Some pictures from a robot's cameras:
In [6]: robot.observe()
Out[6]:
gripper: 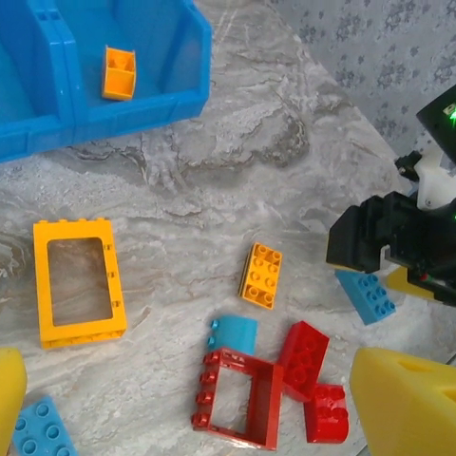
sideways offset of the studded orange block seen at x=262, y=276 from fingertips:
Right by 7 cm.
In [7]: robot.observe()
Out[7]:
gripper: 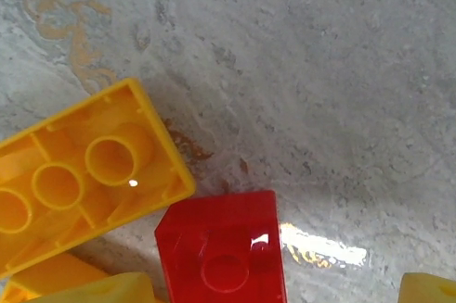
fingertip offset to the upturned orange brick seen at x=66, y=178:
Left by 5 cm, up by 3 cm and forward by 1 cm.
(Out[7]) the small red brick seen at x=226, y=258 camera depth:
10 cm.
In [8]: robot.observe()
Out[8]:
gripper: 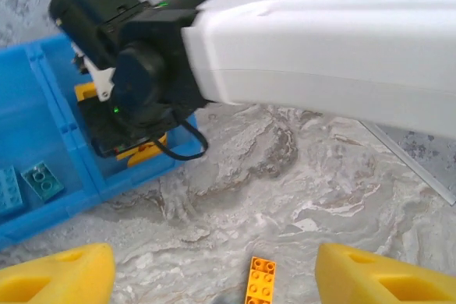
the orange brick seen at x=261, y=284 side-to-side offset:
Right by 6 cm.
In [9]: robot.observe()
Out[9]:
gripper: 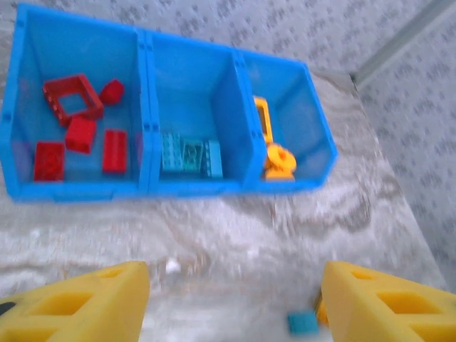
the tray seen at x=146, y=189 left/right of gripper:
Left.
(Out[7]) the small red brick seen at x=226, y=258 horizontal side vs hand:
Left.
